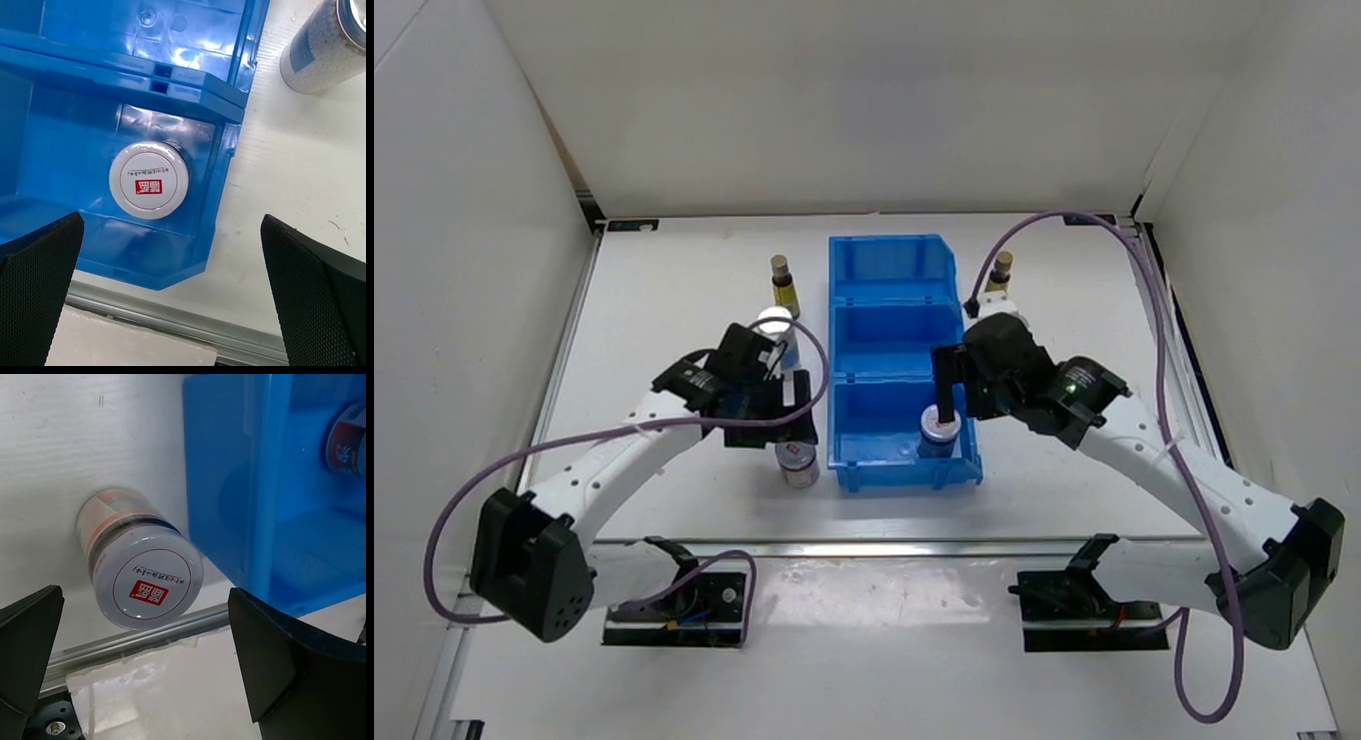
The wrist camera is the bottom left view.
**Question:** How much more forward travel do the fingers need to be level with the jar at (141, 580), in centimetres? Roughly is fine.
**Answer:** ~1cm

